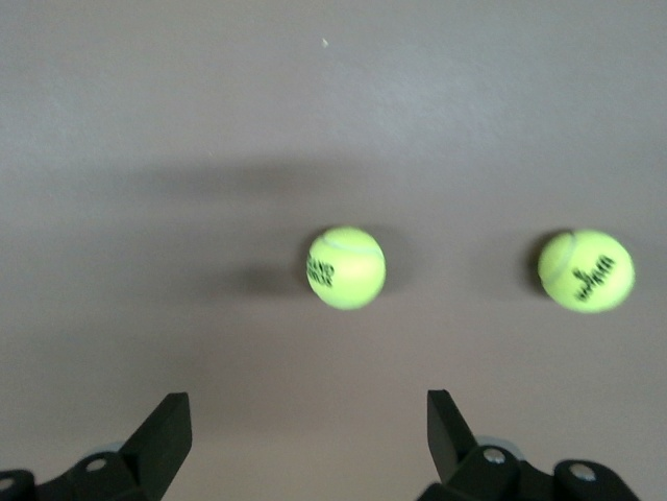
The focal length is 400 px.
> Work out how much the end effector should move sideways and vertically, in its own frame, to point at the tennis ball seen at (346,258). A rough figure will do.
right 2 cm and up 4 cm
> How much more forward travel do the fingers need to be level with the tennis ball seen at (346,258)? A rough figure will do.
16 cm
